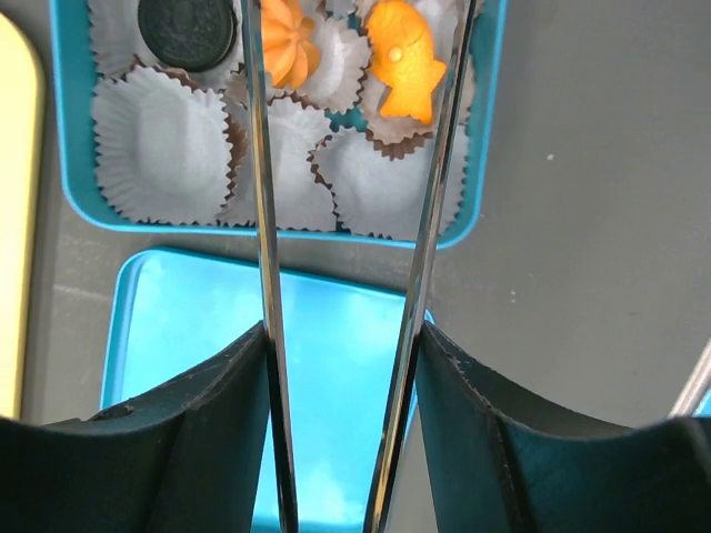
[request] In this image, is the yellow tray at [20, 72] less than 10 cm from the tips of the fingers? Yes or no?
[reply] No.
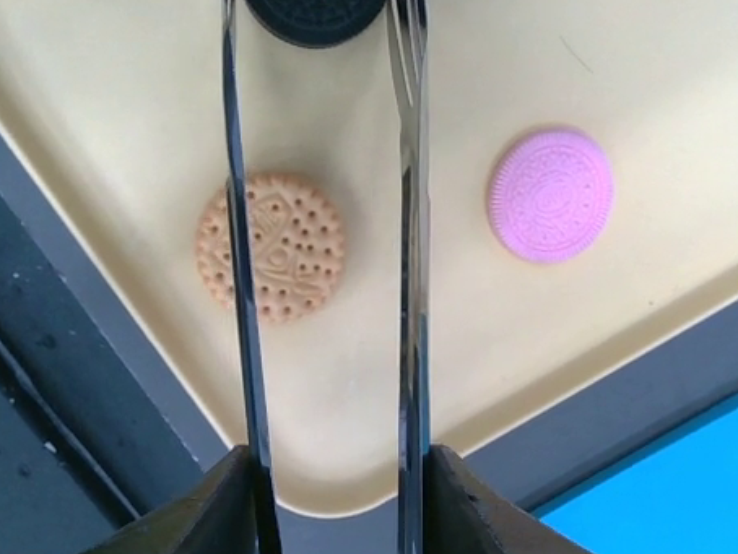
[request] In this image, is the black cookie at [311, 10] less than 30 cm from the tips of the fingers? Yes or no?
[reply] Yes.
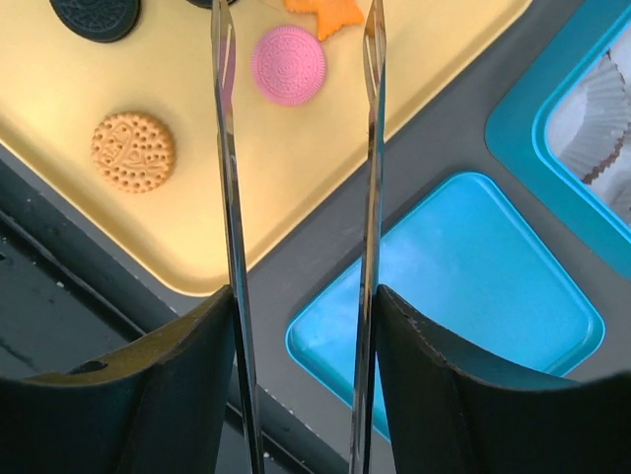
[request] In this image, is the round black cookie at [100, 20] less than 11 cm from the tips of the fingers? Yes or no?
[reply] No.
